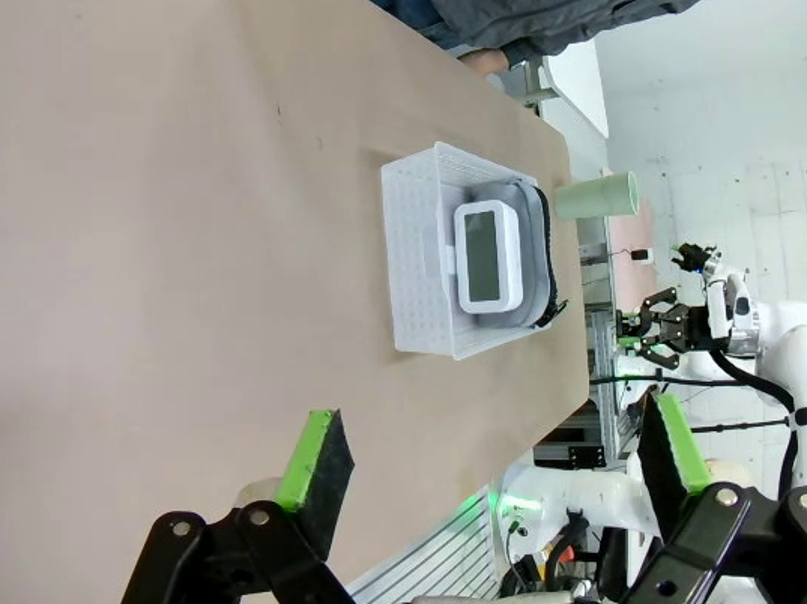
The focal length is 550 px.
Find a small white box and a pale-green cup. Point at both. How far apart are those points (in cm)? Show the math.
Small white box: pixel (427, 184), depth ≈ 52.3 cm
Pale-green cup: pixel (610, 194), depth ≈ 100.4 cm
Gap across the image ≈ 32.9 cm
Depth gap = 100.4 - 52.3 = 48.1 cm
Straight-line distance = √(gap across the image² + depth gap²) = √(32.9² + 48.1²) = 58.3 cm
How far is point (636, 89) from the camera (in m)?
3.360
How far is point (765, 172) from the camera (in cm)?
293.0
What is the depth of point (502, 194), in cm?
70.1
